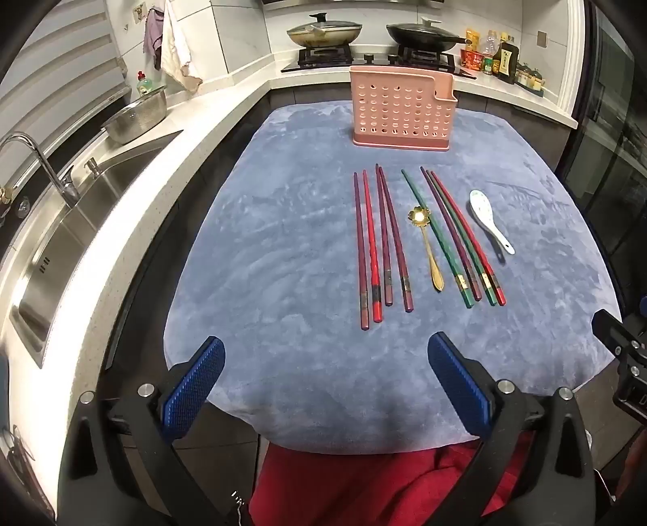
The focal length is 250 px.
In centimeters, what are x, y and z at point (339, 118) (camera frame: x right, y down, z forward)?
(3.4, -33.4, 50.8)

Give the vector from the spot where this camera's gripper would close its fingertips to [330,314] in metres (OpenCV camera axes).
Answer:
(0.007, 0.018, 0.119)

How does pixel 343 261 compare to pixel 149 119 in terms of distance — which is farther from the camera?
pixel 149 119

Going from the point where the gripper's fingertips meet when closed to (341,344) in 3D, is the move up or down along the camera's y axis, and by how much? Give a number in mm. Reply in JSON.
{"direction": "down", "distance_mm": 45}

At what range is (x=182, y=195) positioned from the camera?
14.85 inches

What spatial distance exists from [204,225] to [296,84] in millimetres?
655

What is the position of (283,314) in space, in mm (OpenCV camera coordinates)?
(-43, 54, 255)

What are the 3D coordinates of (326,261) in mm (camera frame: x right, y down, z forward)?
(3, 0, 285)

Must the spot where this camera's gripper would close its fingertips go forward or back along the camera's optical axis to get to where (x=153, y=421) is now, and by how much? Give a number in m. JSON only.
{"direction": "back", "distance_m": 0.082}

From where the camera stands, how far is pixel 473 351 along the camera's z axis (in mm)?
205

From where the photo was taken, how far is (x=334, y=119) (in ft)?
1.657

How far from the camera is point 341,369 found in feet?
0.713

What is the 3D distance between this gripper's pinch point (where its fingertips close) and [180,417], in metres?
0.086

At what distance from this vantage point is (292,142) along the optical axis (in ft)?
1.505

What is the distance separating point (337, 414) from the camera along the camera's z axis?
0.195 metres

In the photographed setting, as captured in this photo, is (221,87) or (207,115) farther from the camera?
(221,87)

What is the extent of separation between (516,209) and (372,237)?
25.5 cm

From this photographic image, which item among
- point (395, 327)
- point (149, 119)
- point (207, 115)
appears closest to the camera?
point (395, 327)

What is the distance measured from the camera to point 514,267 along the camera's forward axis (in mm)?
250

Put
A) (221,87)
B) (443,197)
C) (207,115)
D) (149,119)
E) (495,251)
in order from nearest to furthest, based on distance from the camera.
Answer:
(495,251) < (443,197) < (207,115) < (149,119) < (221,87)

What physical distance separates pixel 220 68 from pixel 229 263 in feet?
2.659

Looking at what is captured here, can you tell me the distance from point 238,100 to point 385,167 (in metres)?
0.469

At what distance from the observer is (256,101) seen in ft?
2.022

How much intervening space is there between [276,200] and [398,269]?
0.203 meters

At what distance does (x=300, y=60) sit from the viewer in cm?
78.5

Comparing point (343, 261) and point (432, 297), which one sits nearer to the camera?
point (432, 297)

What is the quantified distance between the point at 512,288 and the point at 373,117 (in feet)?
1.130
